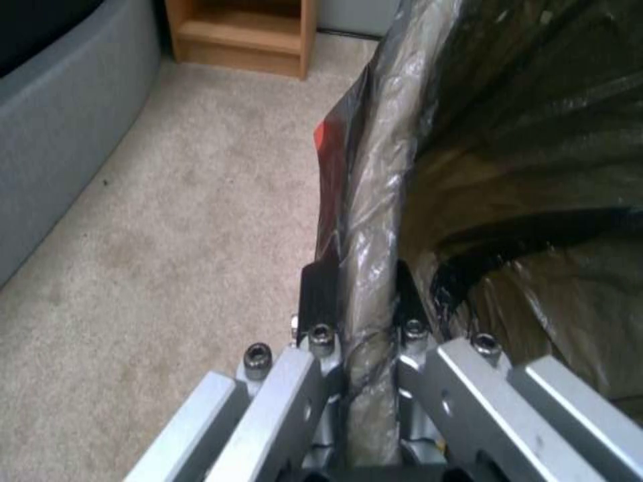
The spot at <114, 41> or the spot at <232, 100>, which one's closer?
the spot at <114, 41>

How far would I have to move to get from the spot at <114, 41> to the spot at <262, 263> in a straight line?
48.3 centimetres

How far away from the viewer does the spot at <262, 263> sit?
59.0 centimetres

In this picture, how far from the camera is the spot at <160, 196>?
65.6 centimetres

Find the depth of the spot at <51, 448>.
39.2 centimetres

